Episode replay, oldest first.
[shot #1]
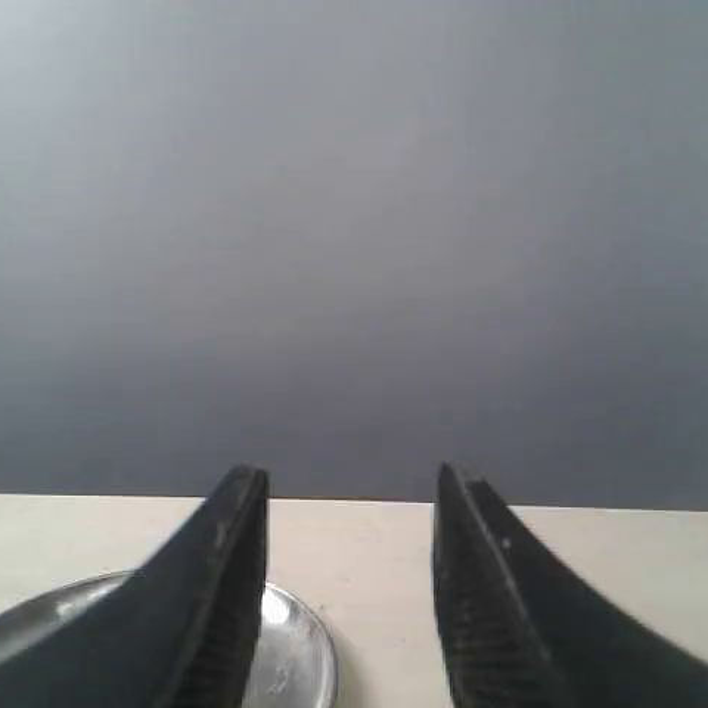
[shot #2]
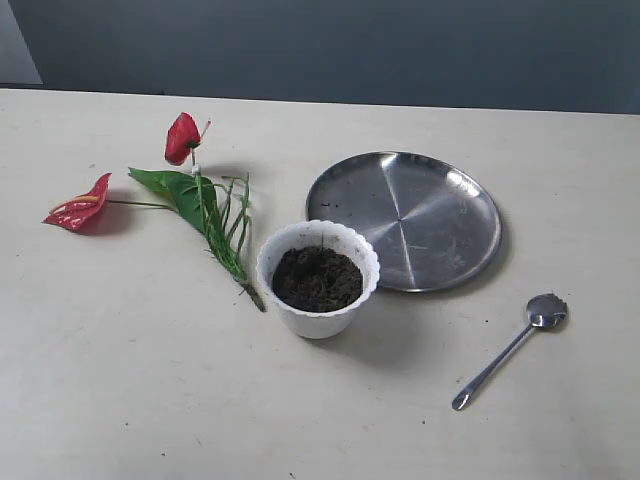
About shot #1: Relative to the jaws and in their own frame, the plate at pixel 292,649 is 3.8 centimeters left, 29.7 centimeters down and 27.5 centimeters forward.
